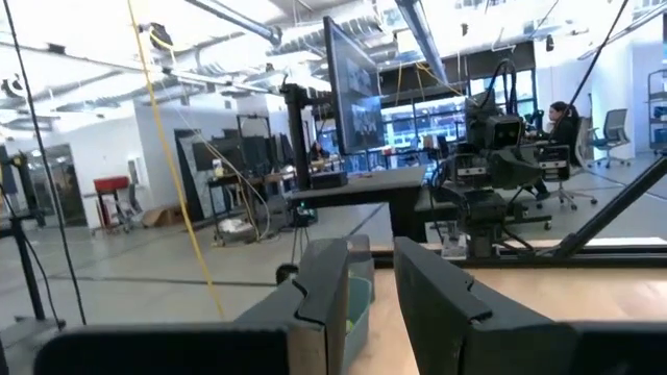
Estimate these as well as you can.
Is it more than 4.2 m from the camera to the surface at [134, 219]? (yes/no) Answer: Yes
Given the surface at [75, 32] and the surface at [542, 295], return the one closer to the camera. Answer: In this photo, of the surface at [75, 32] and the surface at [542, 295], the one closer to the camera is the surface at [542, 295].
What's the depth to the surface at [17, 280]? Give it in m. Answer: The range from the camera to the surface at [17, 280] is 3.56 m.
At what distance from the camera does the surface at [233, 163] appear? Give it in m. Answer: In camera coordinates, the surface at [233, 163] has a depth of 5.02 m.
